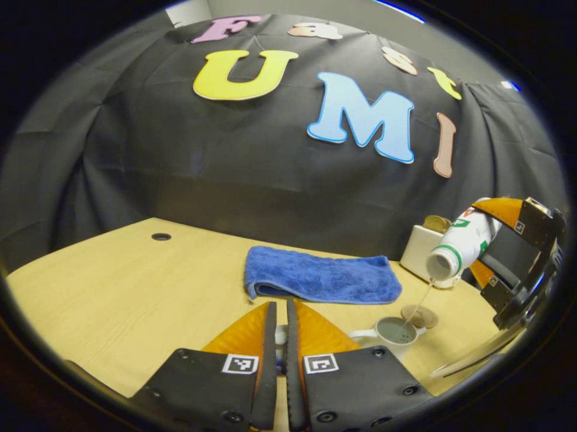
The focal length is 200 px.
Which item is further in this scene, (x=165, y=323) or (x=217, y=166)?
(x=217, y=166)

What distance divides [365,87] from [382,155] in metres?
0.340

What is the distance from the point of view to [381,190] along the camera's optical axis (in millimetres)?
656

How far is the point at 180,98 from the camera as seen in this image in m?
0.518

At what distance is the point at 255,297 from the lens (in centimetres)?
30.6

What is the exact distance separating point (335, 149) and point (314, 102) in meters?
0.217

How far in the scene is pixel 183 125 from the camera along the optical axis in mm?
561

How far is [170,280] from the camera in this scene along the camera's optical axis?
302 mm

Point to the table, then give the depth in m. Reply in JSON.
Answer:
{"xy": [134, 282], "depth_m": 0.247}

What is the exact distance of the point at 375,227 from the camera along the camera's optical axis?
2.264ft

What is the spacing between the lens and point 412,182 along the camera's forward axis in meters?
0.646

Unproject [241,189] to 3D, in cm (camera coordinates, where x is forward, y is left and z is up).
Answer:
(65.1, 16.0, 10.5)

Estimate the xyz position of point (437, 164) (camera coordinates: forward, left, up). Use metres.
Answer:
(0.634, -0.662, 0.265)

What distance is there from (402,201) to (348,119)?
16.04 inches

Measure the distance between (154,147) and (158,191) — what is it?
202 millimetres

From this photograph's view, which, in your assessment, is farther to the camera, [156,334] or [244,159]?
[244,159]

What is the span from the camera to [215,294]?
0.990ft

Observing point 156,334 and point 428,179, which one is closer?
point 156,334
